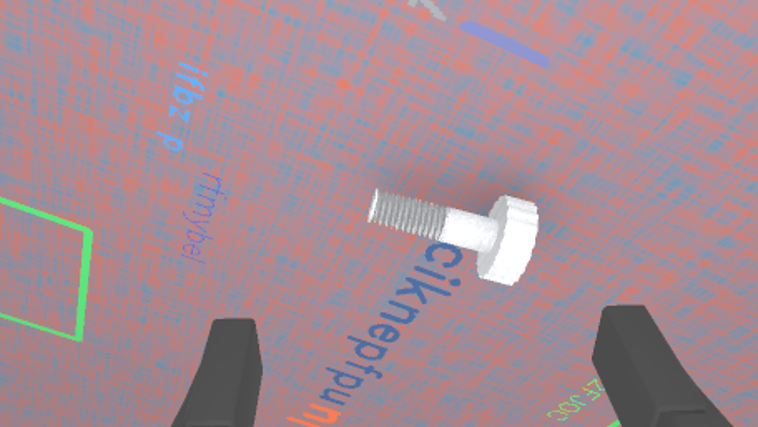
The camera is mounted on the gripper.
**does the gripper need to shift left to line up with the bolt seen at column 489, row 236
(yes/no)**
no

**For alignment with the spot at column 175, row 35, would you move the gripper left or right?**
left

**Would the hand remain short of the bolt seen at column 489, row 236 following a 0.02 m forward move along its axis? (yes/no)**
yes

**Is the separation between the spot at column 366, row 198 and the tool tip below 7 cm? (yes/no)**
yes

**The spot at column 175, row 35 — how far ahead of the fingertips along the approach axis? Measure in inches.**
1.9 in

